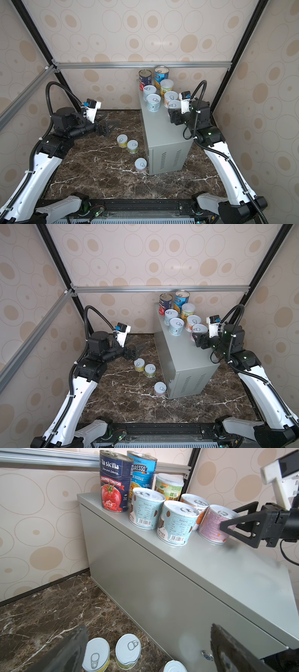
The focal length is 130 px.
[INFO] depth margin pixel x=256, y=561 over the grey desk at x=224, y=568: 4.1 centimetres
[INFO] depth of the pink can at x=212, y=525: 29.0 centimetres
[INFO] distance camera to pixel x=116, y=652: 35.8 centimetres
